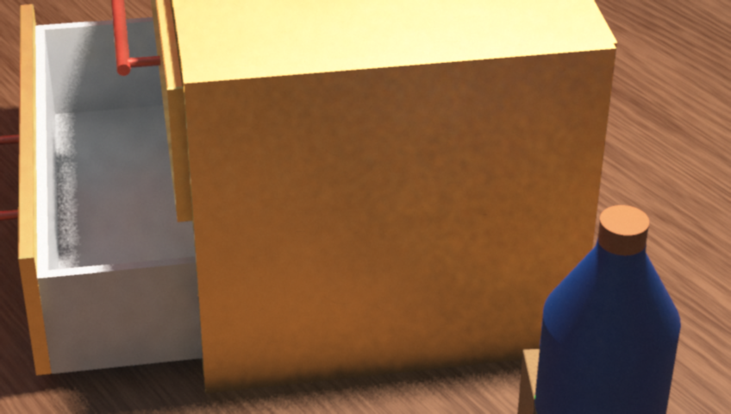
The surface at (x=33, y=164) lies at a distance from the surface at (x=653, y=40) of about 2.4 ft.
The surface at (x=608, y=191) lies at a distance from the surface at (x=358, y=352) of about 1.2 ft.
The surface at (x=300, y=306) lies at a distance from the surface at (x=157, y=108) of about 1.4 ft.
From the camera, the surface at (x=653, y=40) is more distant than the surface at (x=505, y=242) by 1.6 ft.
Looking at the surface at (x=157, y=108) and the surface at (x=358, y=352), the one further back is the surface at (x=157, y=108).
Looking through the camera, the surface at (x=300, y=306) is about 4.2 ft away.
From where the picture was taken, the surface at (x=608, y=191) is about 5.0 ft away.
